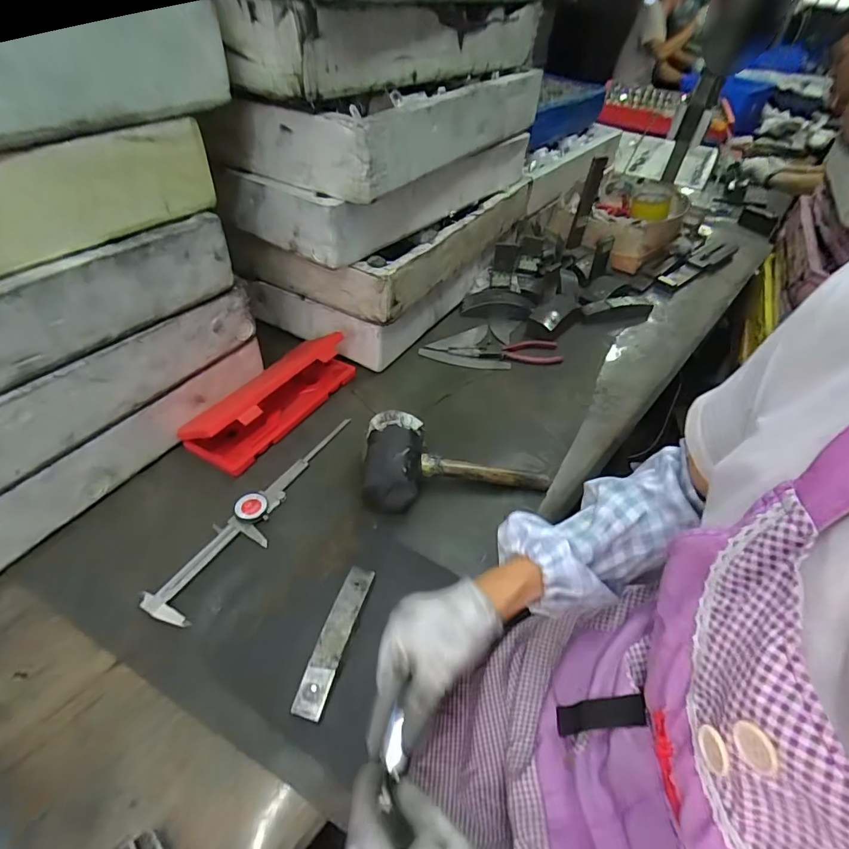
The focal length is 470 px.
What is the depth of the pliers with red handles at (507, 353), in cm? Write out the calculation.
Edges: (448, 352), (557, 352)
True size ≈ 18.8 cm
Apparent size = 557 - 448 = 109 px
Distance from the camera = focal length · true size / apparent size = 470 · 18.8 / 109 = 81.1 cm
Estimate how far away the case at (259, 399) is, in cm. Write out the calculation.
Edges: (184, 447), (343, 336)
True size ≈ 26.9 cm
Apparent size = √((343 - 184)² + (447 - 336)²) = 194 px
Distance from the camera = focal length · true size / apparent size = 470 · 26.9 / 194 = 65.2 cm
